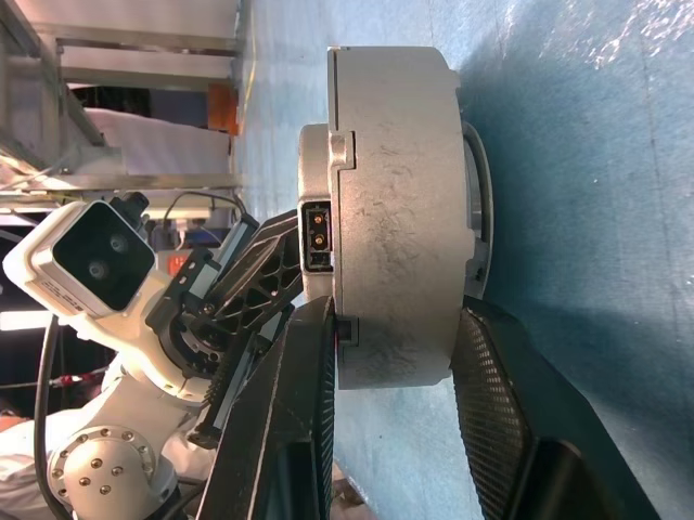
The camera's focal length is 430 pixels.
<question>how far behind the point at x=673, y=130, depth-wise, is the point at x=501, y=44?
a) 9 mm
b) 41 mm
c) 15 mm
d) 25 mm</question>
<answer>b</answer>
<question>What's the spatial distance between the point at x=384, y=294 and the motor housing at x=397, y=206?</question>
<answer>17 mm.</answer>
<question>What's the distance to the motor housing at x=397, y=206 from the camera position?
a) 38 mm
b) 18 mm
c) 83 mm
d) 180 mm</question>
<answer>c</answer>
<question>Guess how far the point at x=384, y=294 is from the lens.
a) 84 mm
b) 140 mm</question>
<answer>a</answer>
